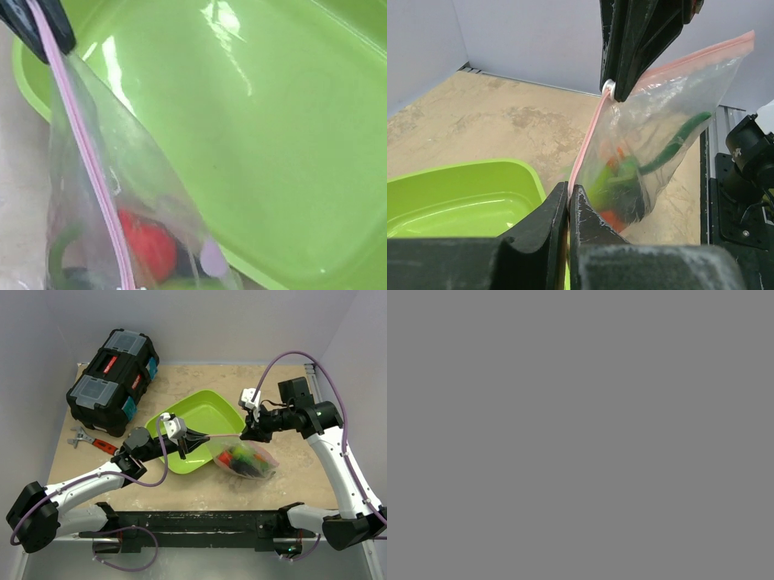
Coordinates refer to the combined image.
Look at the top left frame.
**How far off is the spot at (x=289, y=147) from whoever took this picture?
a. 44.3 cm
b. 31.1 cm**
a.

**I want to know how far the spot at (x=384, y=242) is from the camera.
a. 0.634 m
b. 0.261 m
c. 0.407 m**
c.

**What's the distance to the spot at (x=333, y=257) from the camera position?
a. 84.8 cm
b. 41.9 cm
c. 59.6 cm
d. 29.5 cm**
b.

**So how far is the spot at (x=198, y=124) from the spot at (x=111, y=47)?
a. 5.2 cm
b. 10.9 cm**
b.

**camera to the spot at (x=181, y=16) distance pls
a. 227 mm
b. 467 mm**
b.

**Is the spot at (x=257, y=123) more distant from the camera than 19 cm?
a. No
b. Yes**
b.

